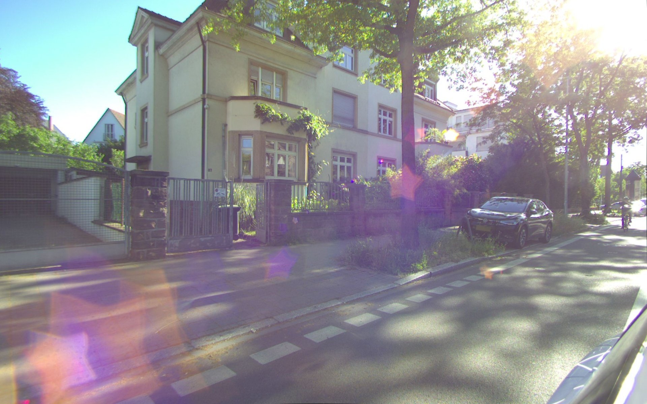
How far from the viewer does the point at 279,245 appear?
902cm

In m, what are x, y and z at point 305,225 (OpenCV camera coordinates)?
(-0.41, 0.77, 9.96)

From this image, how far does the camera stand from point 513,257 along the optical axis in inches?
346

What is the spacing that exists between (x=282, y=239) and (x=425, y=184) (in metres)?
8.07

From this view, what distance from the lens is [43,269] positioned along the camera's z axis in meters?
5.92

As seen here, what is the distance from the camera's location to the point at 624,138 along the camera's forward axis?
3274 centimetres

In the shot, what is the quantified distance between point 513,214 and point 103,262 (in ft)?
36.6

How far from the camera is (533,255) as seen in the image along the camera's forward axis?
917cm

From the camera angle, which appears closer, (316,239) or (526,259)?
(526,259)

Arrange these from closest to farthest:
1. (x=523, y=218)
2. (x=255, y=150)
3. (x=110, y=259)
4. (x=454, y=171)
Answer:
(x=110, y=259), (x=523, y=218), (x=255, y=150), (x=454, y=171)

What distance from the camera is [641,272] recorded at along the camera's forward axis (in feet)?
23.1

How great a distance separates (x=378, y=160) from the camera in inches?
819

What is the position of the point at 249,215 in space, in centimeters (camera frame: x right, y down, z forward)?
(-251, 61, 1203)

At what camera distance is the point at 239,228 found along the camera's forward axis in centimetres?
1061

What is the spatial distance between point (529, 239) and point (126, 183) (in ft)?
42.8

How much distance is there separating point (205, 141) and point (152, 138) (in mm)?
4421

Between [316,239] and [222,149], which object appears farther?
[222,149]

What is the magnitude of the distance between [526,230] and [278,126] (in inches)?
384

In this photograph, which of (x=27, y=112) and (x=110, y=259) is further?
(x=27, y=112)

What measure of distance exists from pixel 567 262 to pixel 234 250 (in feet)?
26.6

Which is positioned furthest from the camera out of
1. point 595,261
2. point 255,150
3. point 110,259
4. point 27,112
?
point 27,112

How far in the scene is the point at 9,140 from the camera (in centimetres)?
2470

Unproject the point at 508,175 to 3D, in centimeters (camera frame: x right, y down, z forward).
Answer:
(1499, -172, 2650)
